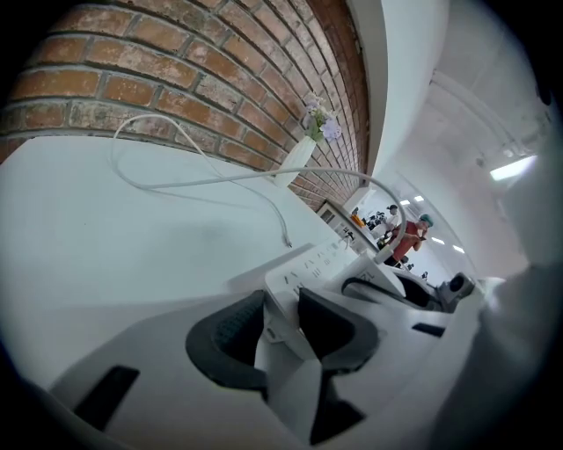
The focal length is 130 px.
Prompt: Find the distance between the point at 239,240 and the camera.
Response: 6.9in

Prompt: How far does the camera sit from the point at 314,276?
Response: 5.4in

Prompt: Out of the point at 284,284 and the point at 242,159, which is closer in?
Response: The point at 284,284

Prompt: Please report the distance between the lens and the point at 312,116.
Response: 14.3in

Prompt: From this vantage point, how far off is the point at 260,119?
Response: 13.5in

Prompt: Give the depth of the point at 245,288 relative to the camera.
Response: 5.0in

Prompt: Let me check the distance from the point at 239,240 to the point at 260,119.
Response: 15.1in

